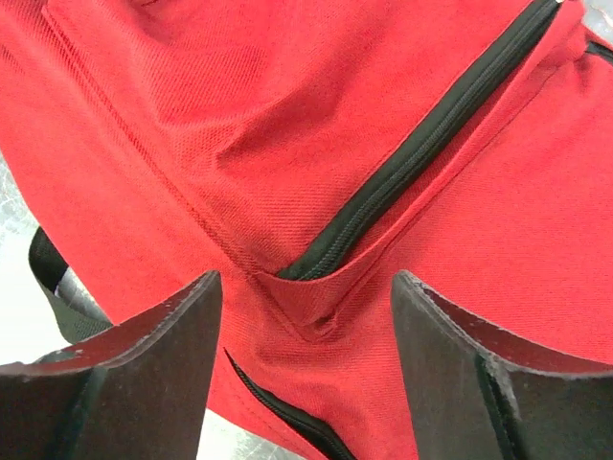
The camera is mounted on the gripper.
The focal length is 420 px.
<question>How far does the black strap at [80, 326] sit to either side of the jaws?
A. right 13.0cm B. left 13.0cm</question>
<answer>B</answer>
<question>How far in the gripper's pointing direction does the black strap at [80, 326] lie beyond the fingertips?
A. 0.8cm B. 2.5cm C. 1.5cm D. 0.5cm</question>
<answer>B</answer>
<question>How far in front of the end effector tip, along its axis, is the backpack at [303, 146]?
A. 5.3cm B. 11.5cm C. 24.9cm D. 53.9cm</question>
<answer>A</answer>
